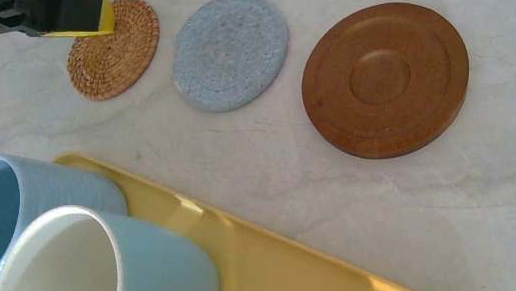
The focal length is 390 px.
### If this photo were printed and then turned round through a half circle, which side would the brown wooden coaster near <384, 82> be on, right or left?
Left.

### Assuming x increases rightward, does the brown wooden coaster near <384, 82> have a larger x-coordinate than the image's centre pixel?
Yes.

